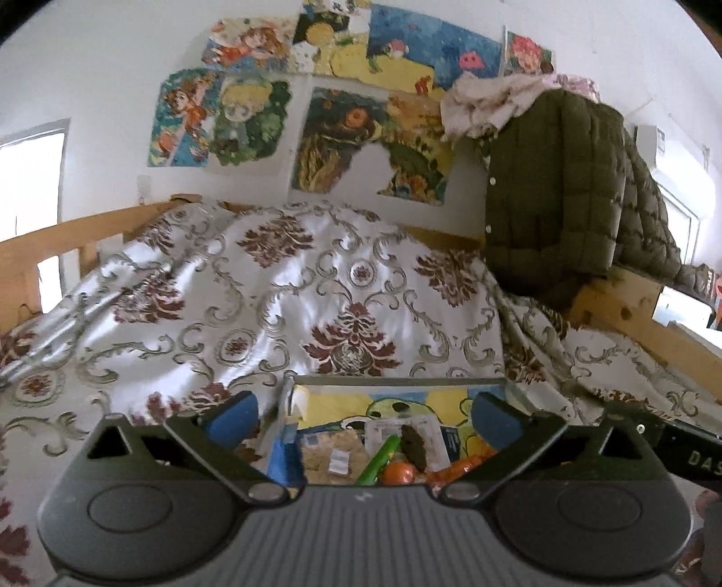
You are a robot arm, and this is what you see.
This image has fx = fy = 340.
Let me know the depth of the spot at pixel (451, 334). I need it in cm. Return JSON.
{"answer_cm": 64.8}
distance from camera to the spot at pixel (454, 320), in cm? Return JSON.
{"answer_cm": 66.9}
How far from the camera would you say the spot at pixel (341, 255) is, in cm? Return JSON.
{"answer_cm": 70.3}
Of the spot at pixel (303, 152) and the spot at pixel (303, 288), which is a longer way from the camera? Return JSON.
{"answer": "spot at pixel (303, 152)"}
Determine whether the spot at pixel (306, 154) or the spot at pixel (503, 166) is closer to the camera. Return JSON.
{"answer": "spot at pixel (503, 166)"}
Please compute the straight-line distance between the spot at pixel (341, 255) and the spot at pixel (454, 320). I need it in cm. Return JSON.
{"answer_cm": 27.2}
